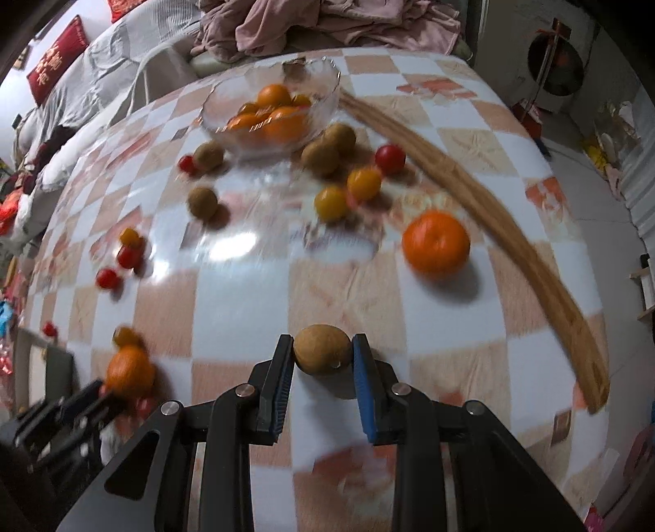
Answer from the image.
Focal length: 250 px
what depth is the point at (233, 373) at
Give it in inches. Its depth is about 5.3 inches.
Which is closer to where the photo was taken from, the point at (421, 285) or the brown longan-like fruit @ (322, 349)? Should be the brown longan-like fruit @ (322, 349).
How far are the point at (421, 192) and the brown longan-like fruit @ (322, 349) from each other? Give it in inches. 5.1 inches or so.
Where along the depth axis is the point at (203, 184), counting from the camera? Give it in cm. Its depth is about 19.4 centimeters.
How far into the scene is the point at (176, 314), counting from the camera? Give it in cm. About 15.4 centimeters.
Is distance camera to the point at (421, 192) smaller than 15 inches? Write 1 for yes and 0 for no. 1
